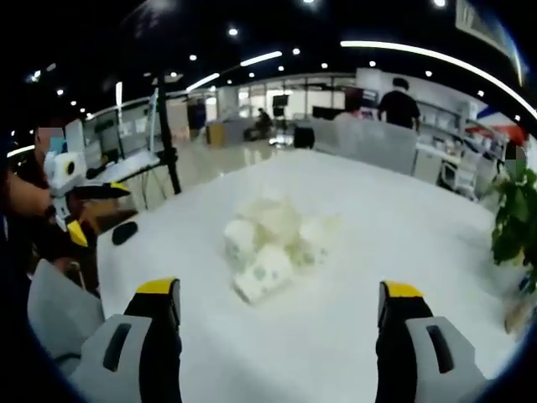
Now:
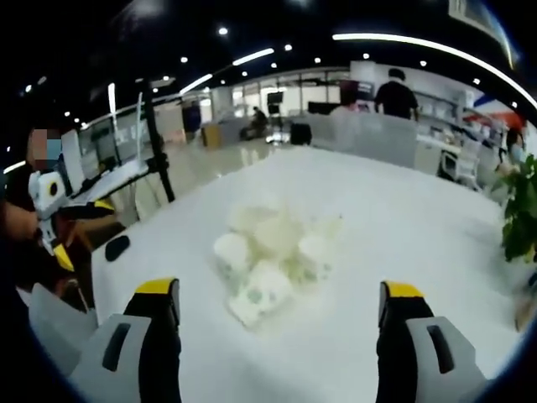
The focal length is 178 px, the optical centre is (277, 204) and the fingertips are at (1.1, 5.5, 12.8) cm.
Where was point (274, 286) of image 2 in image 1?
[277, 266]
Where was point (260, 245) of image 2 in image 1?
[266, 230]
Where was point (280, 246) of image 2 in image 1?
[283, 232]
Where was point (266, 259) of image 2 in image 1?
[271, 243]
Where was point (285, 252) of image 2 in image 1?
[287, 239]
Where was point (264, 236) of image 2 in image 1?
[269, 223]
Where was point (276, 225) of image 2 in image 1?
[280, 215]
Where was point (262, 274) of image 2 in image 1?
[266, 255]
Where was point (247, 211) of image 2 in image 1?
[254, 201]
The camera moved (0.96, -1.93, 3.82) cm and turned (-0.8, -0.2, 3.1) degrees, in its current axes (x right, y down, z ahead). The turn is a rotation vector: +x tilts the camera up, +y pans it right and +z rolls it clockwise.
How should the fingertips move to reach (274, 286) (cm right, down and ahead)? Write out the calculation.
Match in image 1: (277, 266)
Lens distortion: too large to triangulate
Estimated depth ≈ 21.3 cm
Right of the camera ≈ -0.3 cm
Down from the camera ≈ 10.7 cm
From the fingertips = (right, down, depth) − fingertips = (-0.3, 10.7, 21.3) − (1.1, 5.5, 12.8) = (-1.4, 5.2, 8.5) cm
Would the fingertips close on that exact spot? no
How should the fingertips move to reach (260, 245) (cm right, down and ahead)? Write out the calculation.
Match in image 1: (266, 230)
Lens distortion: small
Corrected for the turn = (266, 230) rotated by (0.8, 0.2, -3.1) degrees = (268, 228)
Disparity in y = 228 − 245 = -17 px
Pixels from centre = 228 − 204 = 24 px
Depth = (focal length × move down − pixels from centre × move ahead) / disparity = (178 × (-1.93) − 24 × 3.82) / (-17) = (-343.54 − 91.68) / (-17) = -435.22 / (-17) = 25.6 cm
Right of the camera ≈ -2.4 cm
Down from the camera ≈ 6.1 cm
From the fingertips = (right, down, depth) − fingertips = (-2.4, 6.1, 25.6) − (1.1, 5.5, 12.8) = (-3.5, 0.6, 12.8) cm
Would the fingertips close on that exact spot? no
